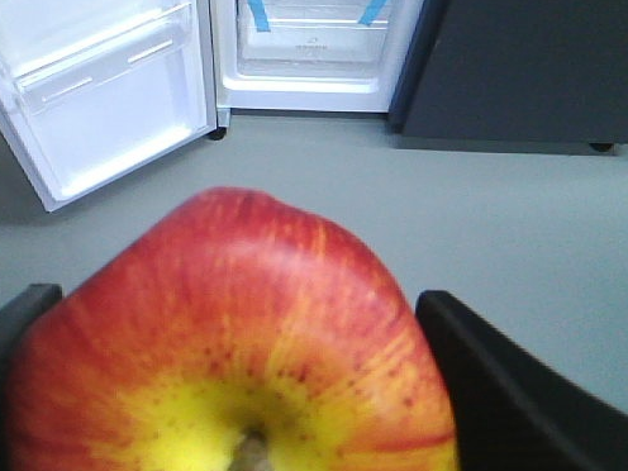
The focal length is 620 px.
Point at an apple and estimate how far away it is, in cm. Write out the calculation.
Location: (242, 357)
Endpoints: (20, 343), (426, 343)
Apparent size = 426 - 20 = 406 px
Real size: about 6.2 cm
Distance = focal length * real size / apparent size = 620 * 6.2 / 406 = 9.5 cm
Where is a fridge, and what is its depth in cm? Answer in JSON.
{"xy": [110, 22], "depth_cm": 91.4}
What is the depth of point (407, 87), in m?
1.196
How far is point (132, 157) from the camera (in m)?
1.202
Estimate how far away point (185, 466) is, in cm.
8.5
